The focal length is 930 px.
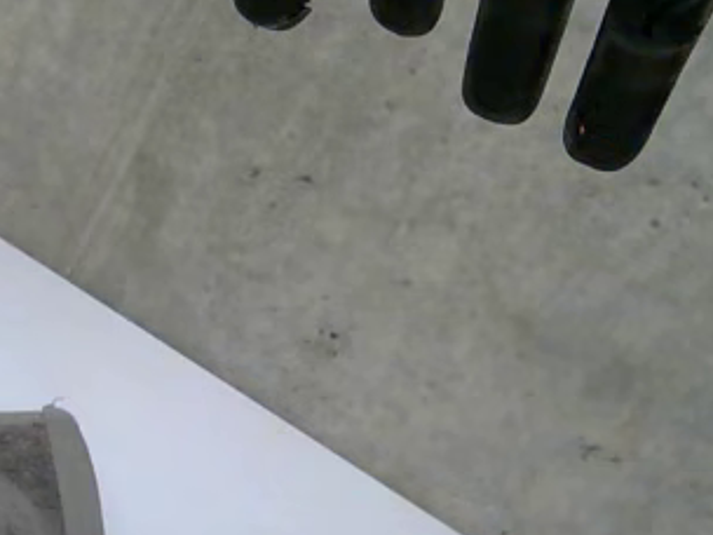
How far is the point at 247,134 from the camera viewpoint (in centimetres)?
69.3

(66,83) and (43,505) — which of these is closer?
(43,505)

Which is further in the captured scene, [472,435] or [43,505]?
[472,435]

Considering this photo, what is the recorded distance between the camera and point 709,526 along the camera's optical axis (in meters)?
0.676

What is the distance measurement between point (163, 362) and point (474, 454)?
24.3cm

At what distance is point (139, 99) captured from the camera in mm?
703

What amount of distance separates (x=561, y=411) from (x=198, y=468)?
0.271 meters

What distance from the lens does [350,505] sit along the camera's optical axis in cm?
63.9

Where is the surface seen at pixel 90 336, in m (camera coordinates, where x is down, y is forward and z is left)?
(0.050, 0.655, 0.194)

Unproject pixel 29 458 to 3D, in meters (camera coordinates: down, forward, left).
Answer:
(0.093, 0.429, 0.159)

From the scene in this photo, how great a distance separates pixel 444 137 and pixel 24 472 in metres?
0.381

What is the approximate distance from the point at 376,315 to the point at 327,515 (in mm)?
158

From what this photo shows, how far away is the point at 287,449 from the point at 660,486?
0.873 feet

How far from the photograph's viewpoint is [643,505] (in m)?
0.681

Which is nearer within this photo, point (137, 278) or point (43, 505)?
point (43, 505)

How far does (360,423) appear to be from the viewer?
70.7 cm

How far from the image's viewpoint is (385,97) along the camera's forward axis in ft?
2.211

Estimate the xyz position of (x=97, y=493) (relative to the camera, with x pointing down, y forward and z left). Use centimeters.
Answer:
(11.2, 43.8, 12.8)

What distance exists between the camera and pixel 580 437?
0.682m

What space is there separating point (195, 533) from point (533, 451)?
0.290m

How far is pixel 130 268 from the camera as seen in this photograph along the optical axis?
0.721 meters
